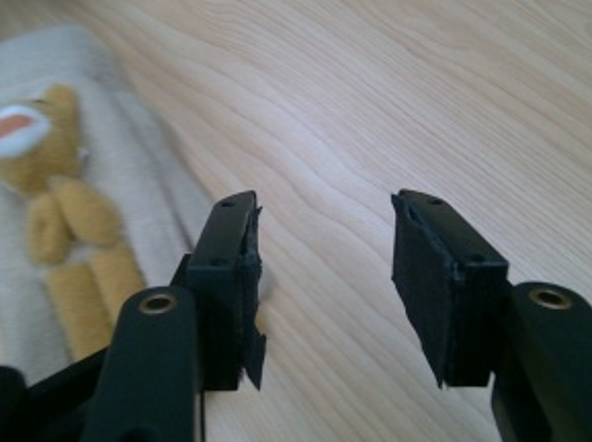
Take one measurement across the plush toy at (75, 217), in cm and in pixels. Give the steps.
Real span ≈ 3.5 cm
Edge pixels: (22, 241), (110, 202)
Span in pixels = √((110 - 22)² + (241 - 202)²) = 96 px
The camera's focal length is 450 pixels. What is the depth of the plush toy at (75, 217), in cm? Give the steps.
Distance = focal length × real span / span in pixels = 450 × 3.5 / 96 = 16.4 cm
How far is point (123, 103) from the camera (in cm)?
21.0
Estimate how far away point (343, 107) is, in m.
0.232
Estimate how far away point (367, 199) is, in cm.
20.5
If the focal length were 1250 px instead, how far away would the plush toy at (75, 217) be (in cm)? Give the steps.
Distance = focal length × real span / span in pixels = 1250 × 3.5 / 96 = 45.6 cm
